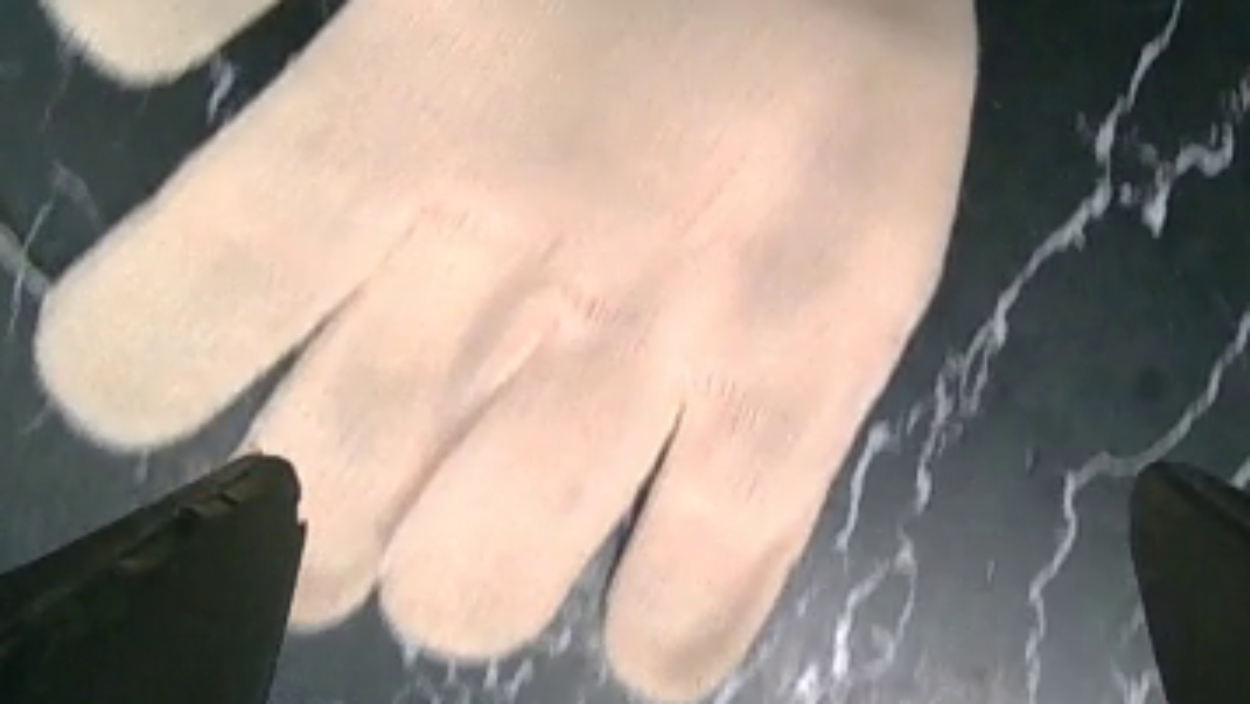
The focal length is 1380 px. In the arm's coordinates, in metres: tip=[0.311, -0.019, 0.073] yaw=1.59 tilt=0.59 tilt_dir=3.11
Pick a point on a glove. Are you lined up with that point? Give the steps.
Glove: at (586, 218)
Going straight down, the gripper lands at: (702, 332)
Offset right in the image ≈ -0.018 m
Offset up in the image ≈ 0.017 m
Image right, in the arm's axes = (cos(yaw), sin(yaw)) = (cos(1.59), sin(1.59)) = (-0.019, 1.000)
Image up, in the arm's axes = (-sin(yaw), cos(yaw)) = (-1.000, -0.019)
Move = offset right * image right + offset up * image up = -0.018 * (-0.019, 1.000) + 0.017 * (-1.000, -0.019) = (-0.017, -0.018) m
New position = tip + move = (0.311, -0.019) + (-0.017, -0.018) = (0.294, -0.037) m
Length of the move = sqrt((-0.017)^2 + (-0.018)^2) = 0.025 m
Lined up (within 0.02 m)? 0.025 >= 0.02, so no
